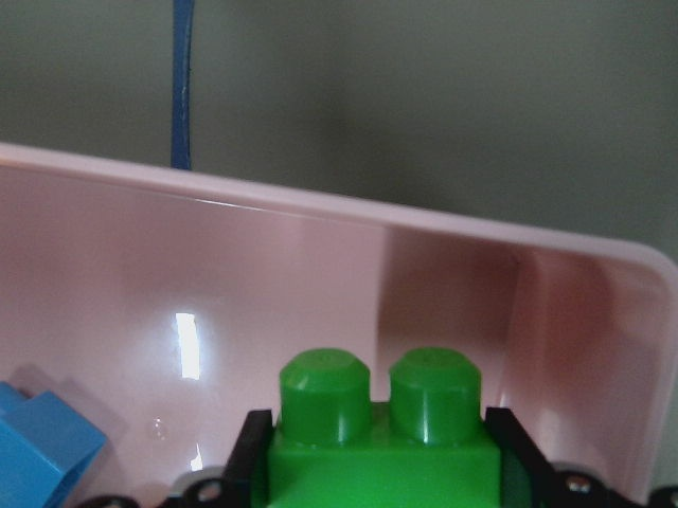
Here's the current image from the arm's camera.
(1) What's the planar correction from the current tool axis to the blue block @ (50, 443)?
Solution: 14.0 cm left, 2.9 cm down
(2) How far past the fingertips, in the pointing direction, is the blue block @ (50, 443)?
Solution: 5.2 cm
